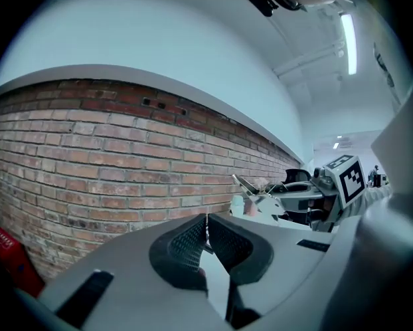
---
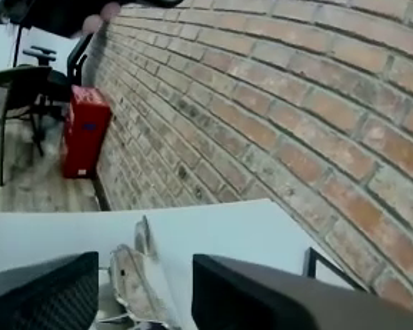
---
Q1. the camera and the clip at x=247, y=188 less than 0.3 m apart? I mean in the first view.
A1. yes

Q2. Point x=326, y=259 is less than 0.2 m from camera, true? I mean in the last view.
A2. no

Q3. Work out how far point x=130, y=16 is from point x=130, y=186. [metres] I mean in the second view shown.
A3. 1.002 m or so.

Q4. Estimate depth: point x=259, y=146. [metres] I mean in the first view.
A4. Maybe 0.859 m.

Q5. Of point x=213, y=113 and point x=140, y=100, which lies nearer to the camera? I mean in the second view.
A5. Point x=213, y=113 is in front.

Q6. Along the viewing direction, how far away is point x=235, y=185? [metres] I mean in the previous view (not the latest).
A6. Around 0.672 m.

